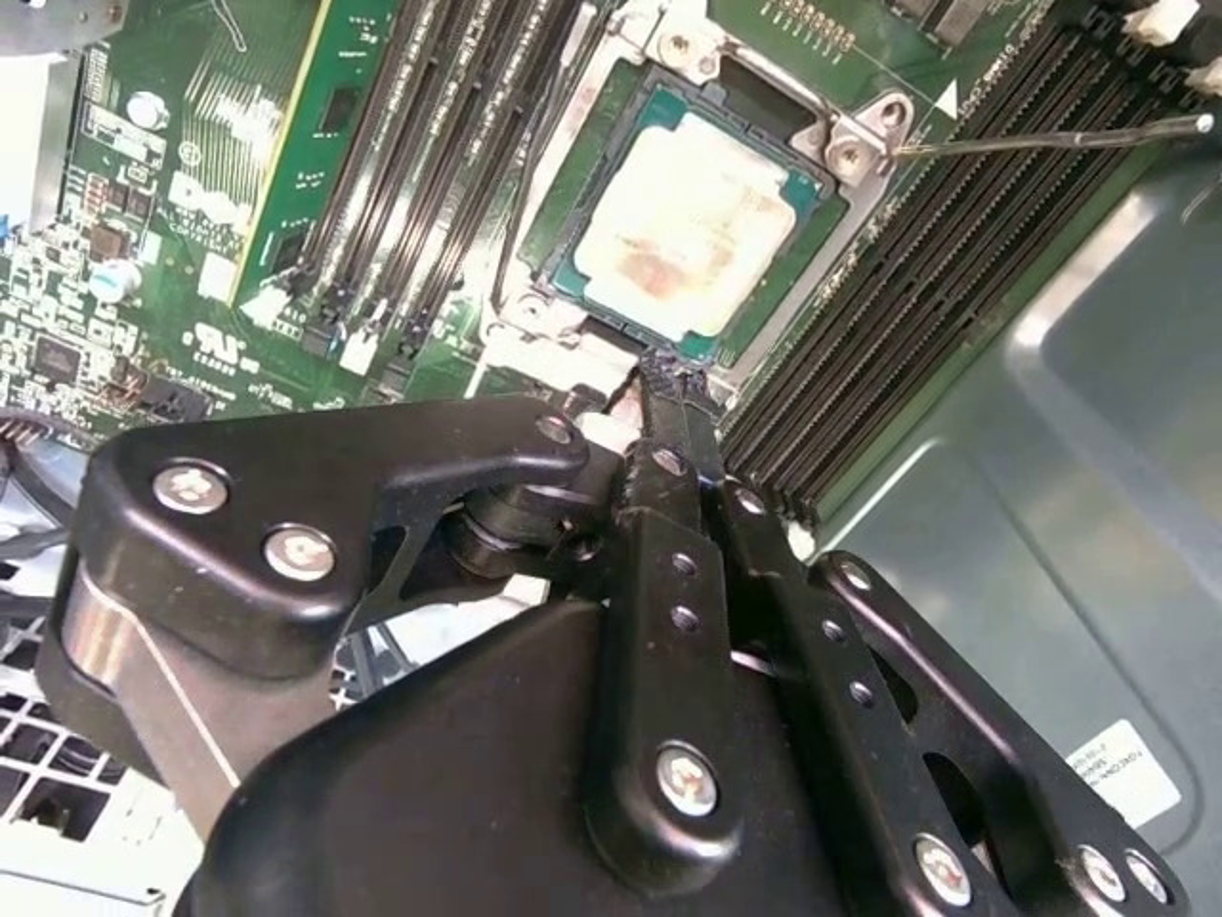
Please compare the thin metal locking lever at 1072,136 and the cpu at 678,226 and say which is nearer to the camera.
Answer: the thin metal locking lever
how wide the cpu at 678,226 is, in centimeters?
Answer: approximately 4.3 centimeters
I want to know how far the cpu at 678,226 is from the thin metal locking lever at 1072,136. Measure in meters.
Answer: approximately 0.081 meters
